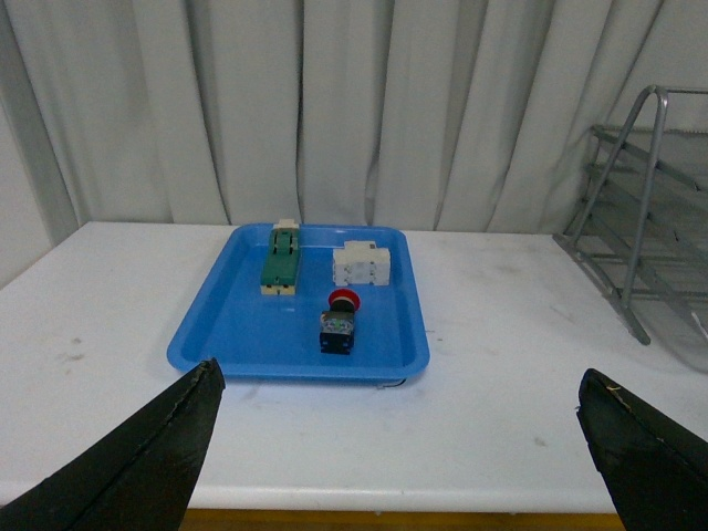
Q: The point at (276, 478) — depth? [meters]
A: Looks like 0.353 meters.
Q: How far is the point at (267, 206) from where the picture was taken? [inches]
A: Looks like 28.1 inches.
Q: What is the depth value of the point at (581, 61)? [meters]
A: Close to 0.579 meters.
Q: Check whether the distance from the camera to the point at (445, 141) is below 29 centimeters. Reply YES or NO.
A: NO
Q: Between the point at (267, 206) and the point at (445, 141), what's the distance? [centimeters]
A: Estimated: 29.6 centimeters.
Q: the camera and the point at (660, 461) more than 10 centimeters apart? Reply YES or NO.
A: NO
